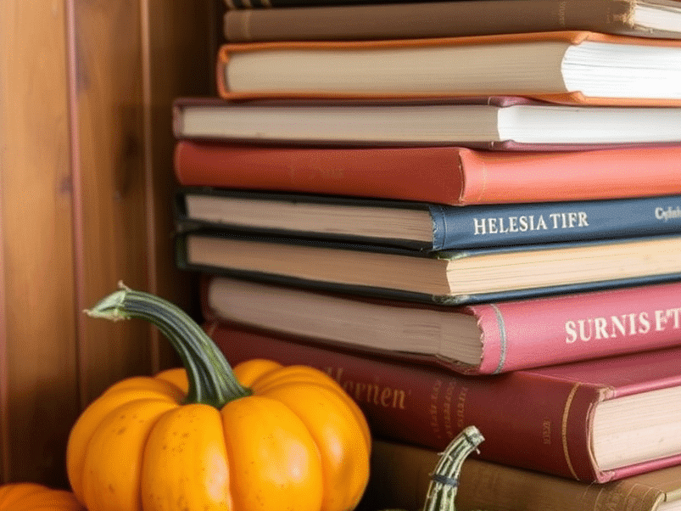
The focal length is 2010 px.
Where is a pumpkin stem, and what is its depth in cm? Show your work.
Location: (181, 339)
Edges: (113, 291), (246, 396)
Span in pixels = sqrt((246 - 113)^2 + (396 - 291)^2) = 169 px
Actual span ≈ 6.5 cm
Distance = focal length * actual span / span in pixels = 2010 * 6.5 / 169 = 77.3 cm
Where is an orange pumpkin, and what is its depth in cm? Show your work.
Location: (216, 446)
Edges: (75, 424), (367, 467)
Span in pixels = sqrt((367 - 75)^2 + (467 - 424)^2) = 295 px
Actual span ≈ 11.1 cm
Distance = focal length * actual span / span in pixels = 2010 * 11.1 / 295 = 75.6 cm
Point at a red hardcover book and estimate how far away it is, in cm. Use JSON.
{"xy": [502, 169], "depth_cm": 75.8}
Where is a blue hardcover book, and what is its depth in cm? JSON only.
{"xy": [499, 260], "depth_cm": 76.7}
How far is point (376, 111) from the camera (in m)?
0.803
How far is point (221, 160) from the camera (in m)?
0.865
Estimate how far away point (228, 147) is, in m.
0.869
